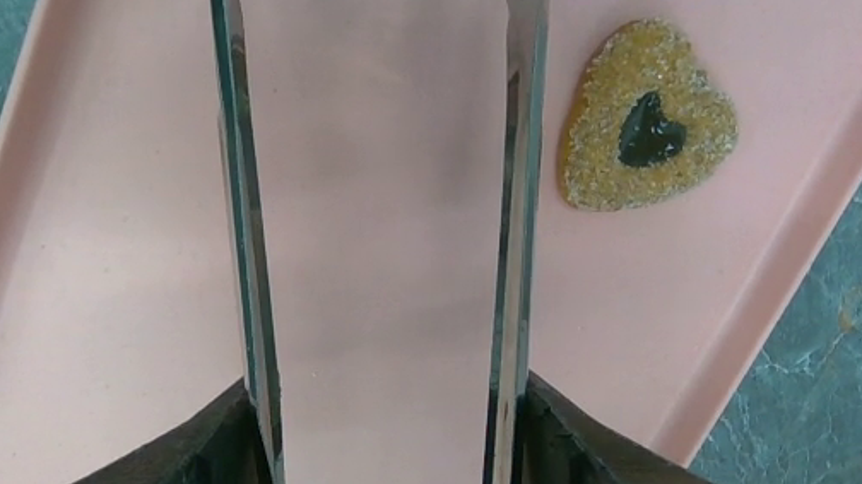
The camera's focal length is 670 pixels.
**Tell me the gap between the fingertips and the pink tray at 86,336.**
87 millimeters

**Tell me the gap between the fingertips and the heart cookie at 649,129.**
100 millimeters

